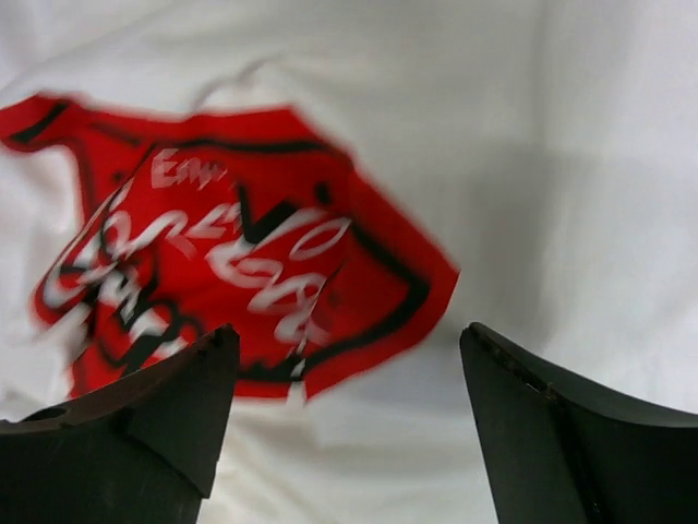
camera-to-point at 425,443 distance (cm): 22.7
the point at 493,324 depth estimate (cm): 19.0
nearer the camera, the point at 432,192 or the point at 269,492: point at 432,192
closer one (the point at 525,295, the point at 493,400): point at 493,400
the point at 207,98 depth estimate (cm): 17.6
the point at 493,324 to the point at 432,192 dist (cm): 6.4
